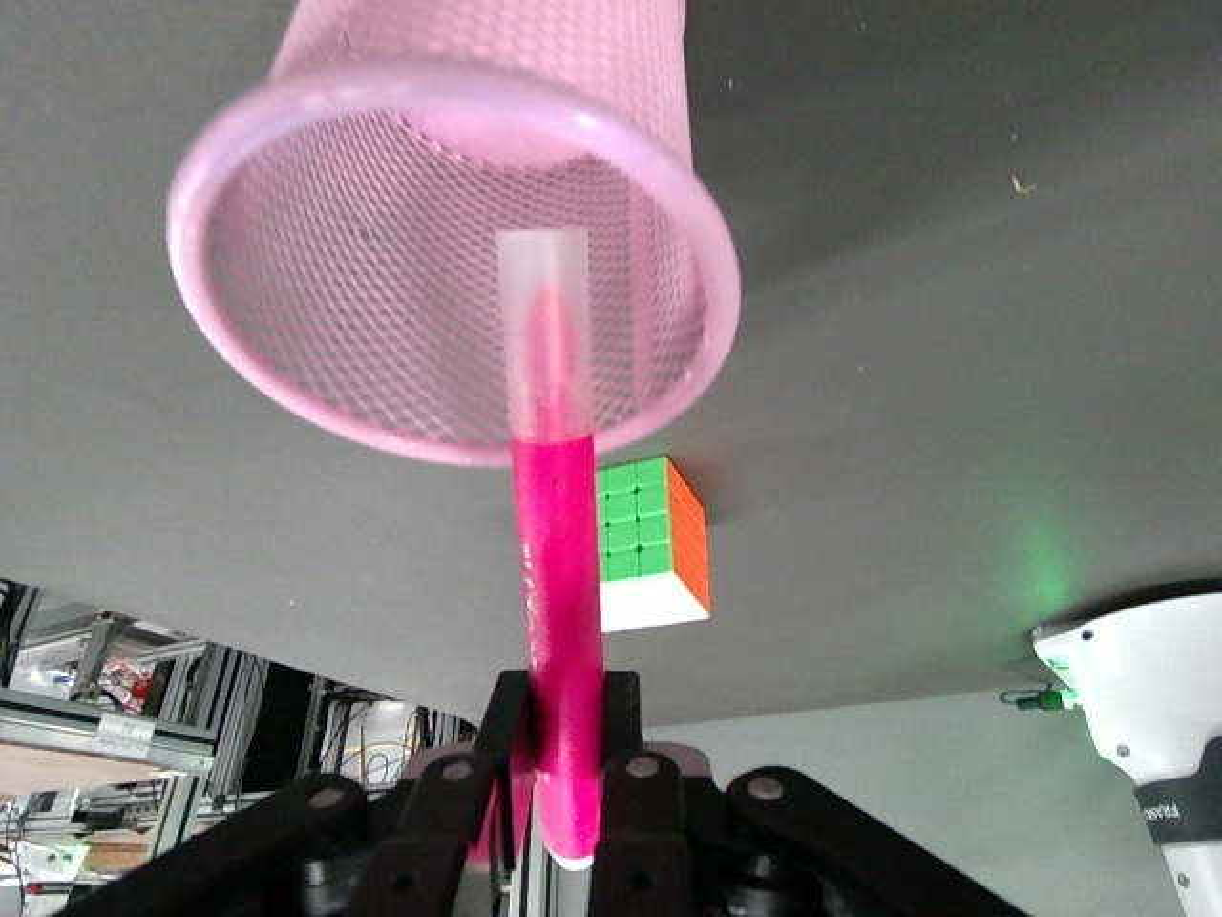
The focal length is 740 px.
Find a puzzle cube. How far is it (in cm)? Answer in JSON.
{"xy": [652, 547], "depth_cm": 32.4}
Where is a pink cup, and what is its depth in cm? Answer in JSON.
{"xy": [346, 383], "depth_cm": 15.1}
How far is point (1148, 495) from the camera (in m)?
0.377
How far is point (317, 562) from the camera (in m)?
0.452
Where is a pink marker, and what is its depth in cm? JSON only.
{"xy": [558, 575], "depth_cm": 13.5}
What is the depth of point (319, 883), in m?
0.106
